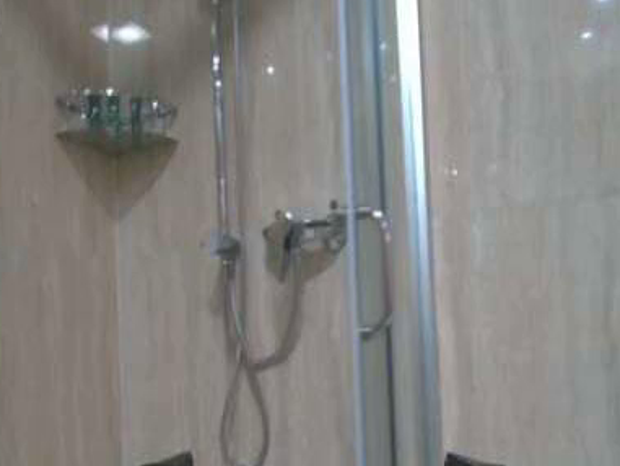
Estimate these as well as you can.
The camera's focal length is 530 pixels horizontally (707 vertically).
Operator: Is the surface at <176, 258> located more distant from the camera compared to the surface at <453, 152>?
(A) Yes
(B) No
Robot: A
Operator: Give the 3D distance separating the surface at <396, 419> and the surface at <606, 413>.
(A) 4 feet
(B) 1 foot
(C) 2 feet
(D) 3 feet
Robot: C
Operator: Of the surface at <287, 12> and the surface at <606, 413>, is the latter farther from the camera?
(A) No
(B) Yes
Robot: A
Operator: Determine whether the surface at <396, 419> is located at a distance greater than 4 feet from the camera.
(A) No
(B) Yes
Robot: A
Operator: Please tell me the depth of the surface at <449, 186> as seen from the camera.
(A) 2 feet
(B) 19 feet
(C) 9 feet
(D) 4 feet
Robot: D
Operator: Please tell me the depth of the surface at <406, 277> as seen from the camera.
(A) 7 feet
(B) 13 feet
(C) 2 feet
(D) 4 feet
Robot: D
